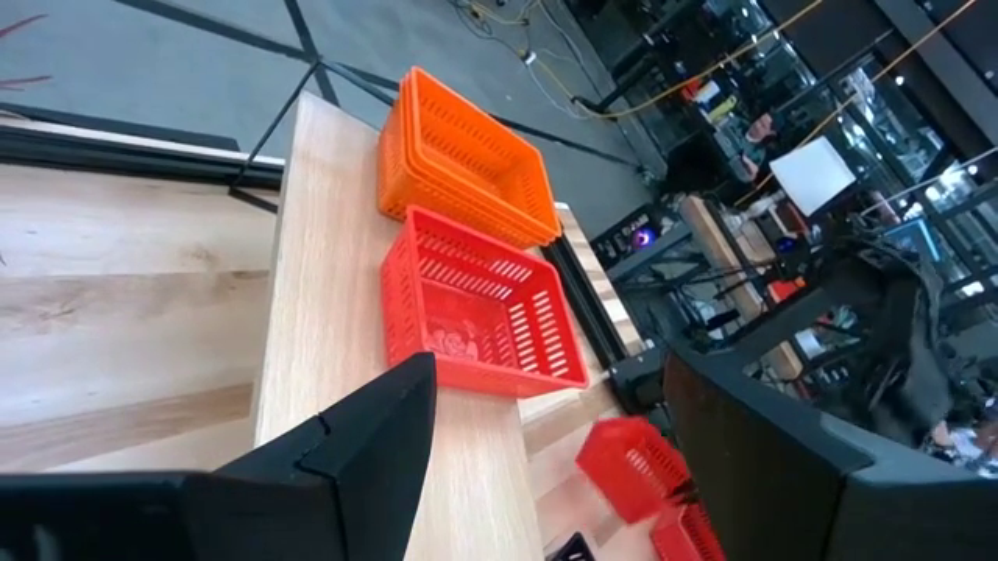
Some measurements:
shift to point the jaws at the orange basket located at column 438, row 170 - 58 mm to the left, then 9 mm up.
the red basket located at column 473, row 301 left/right of gripper - Left.
gripper advance to level with the red basket located at column 473, row 301 - 293 mm.
